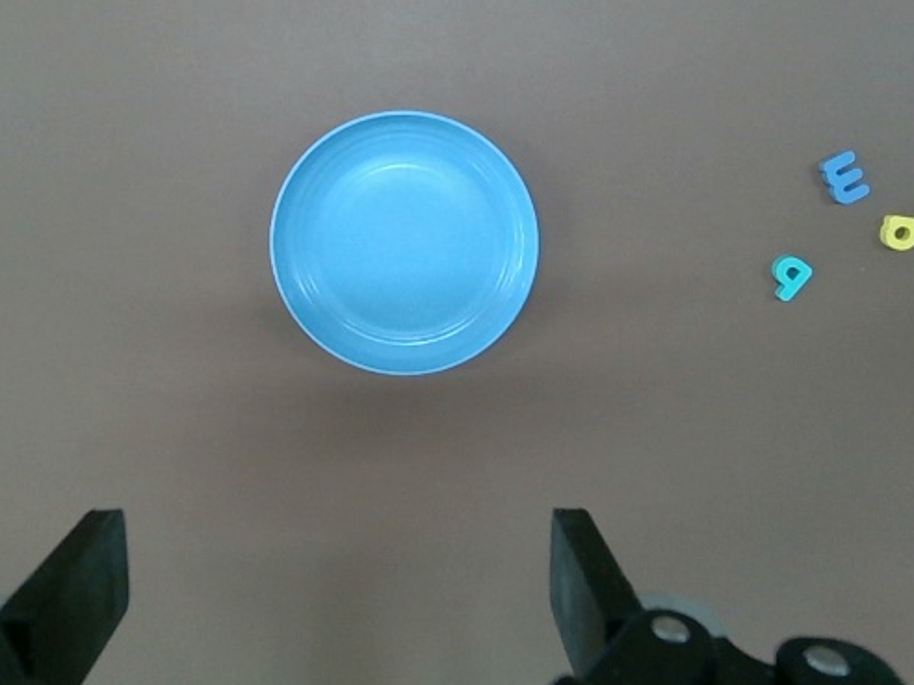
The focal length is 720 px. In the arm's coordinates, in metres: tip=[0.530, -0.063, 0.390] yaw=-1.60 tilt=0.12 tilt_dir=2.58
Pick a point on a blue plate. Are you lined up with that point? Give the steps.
Blue plate: pixel (404, 234)
Where the gripper would land: (404, 237)
Gap right in the image ≈ 0.000 m
Gap up in the image ≈ 0.002 m
Image right, in the arm's axes = (cos(yaw), sin(yaw)) = (cos(-1.60), sin(-1.60)) = (-0.029, -1.000)
Image up, in the arm's axes = (-sin(yaw), cos(yaw)) = (1.000, -0.029)
Move = gap right × image right + gap up × image up = 0.000 × (-0.029, -1.000) + 0.002 × (1.000, -0.029) = (0.002, 0.000) m
Target = tip + move = (0.530, -0.063) + (0.002, 0.000) = (0.532, -0.063) m
Length of the move = √(0.002² + 0.000²) = 0.002 m
Lined up (within 0.02 m)? 0.002 < 0.02, so yes
